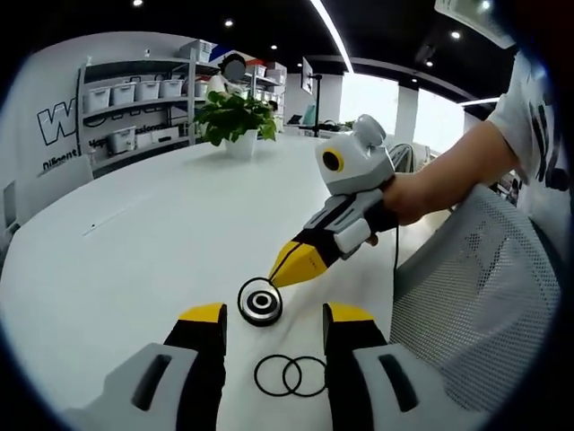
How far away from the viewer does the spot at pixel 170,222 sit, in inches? ~13 inches
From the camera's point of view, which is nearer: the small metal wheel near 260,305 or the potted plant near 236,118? the small metal wheel
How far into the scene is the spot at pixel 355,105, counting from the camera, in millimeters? ~4226 millimeters
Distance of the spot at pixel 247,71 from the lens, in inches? ~108 inches
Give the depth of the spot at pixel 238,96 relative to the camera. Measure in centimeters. ~67 centimeters
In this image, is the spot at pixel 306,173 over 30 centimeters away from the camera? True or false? true
